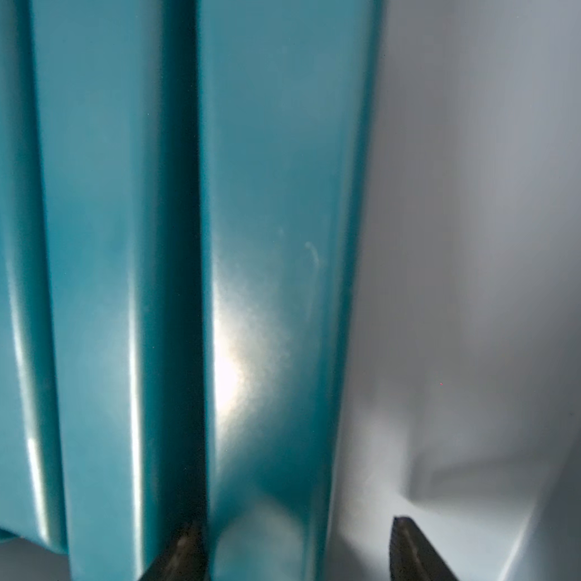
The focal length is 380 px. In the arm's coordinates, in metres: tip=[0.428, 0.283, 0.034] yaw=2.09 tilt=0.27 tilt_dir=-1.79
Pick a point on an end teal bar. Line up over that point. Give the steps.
End teal bar: at (274, 291)
Where the gripper would land: (308, 546)
Error right in the image: about -0.004 m
Error up in the image: about 0.063 m
Image right, in the arm's axes = (cos(yaw), sin(yaw)) = (cos(2.09), sin(2.09)) = (-0.496, 0.868)
Image up, in the arm's axes = (-sin(yaw), cos(yaw)) = (-0.868, -0.496)
Move = error right * image right + error up * image up = -0.004 * (-0.496, 0.868) + 0.063 * (-0.868, -0.496) = (-0.053, -0.035) m
New position = tip + move = (0.428, 0.283) + (-0.053, -0.035) = (0.375, 0.248) m
Length of the move = sqrt((-0.053)^2 + (-0.035)^2) = 0.064 m
Lined up before the move (within 0.02 m)? 0.064 >= 0.02, so no
